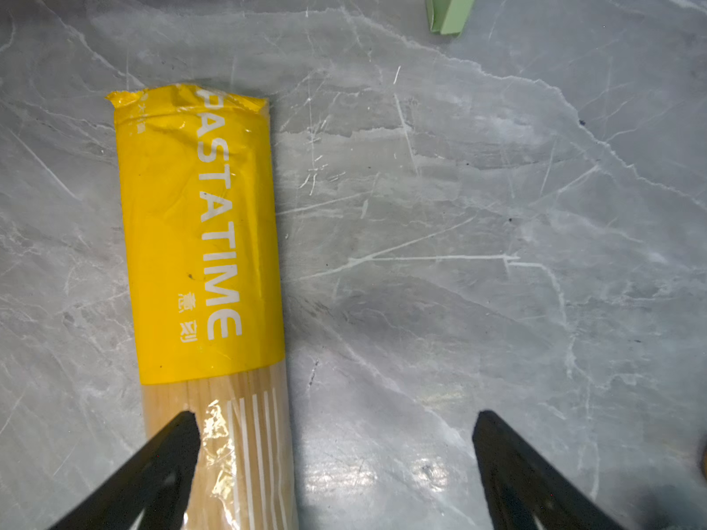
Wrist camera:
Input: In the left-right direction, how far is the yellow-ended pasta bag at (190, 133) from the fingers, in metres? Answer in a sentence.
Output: The left/right displacement of the yellow-ended pasta bag at (190, 133) relative to the tool tip is 0.076 m to the left.
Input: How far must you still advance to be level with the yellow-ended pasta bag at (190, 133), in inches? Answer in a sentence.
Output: Depth-wise, along the approach, the yellow-ended pasta bag at (190, 133) lies in front of the fingers by 4.2 in.
